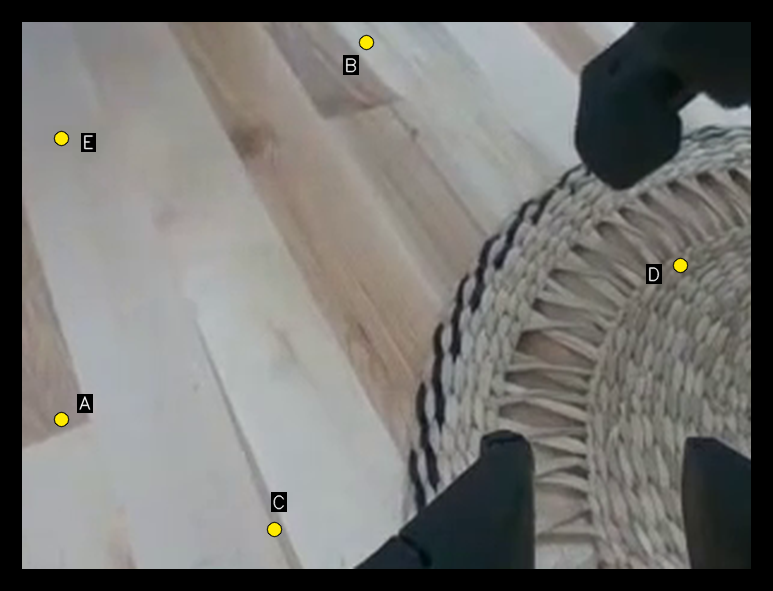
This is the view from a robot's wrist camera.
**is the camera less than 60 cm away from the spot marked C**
Yes.

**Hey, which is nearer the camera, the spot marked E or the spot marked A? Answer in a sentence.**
Comparing the spot marked E and the spot marked A, the smaller distance from the camera belongs to the spot marked A.

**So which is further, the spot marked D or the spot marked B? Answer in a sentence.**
Comparing the spot marked D with the spot marked B, the object at greater depth is the spot marked B.

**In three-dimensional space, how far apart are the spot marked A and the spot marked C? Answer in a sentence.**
Between the spot marked A and the spot marked C, the distance is 8.6 cm.

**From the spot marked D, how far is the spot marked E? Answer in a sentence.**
As the crow flies, the spot marked D to the spot marked E is 27.7 cm.

